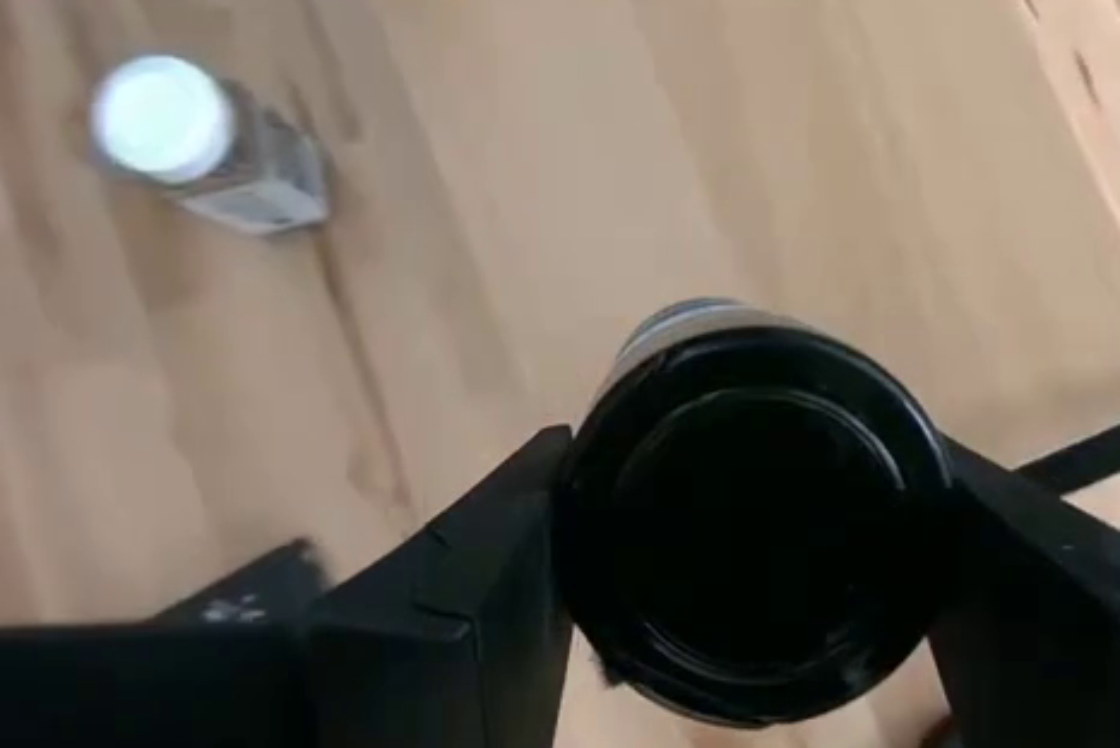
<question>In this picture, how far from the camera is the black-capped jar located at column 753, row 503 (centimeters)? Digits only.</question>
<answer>8.6</answer>
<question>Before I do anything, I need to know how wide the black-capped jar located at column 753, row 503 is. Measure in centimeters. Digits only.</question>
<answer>4.4</answer>
